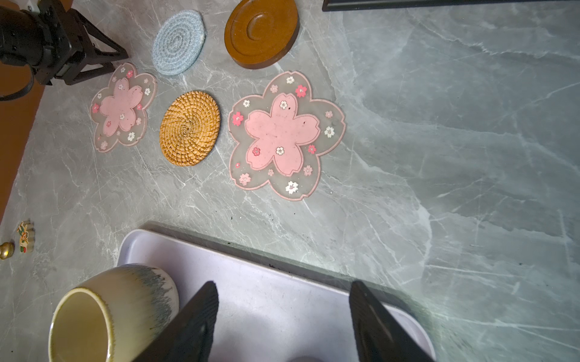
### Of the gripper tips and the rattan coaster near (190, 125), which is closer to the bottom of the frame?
The gripper tips.

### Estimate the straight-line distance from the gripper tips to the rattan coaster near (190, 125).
27.3 cm.

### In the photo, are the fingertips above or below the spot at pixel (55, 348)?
Above.

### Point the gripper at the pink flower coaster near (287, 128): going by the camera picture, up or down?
Up.

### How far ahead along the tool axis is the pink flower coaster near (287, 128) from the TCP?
19.1 cm.

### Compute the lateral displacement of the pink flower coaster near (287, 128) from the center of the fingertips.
0.2 cm to the right.

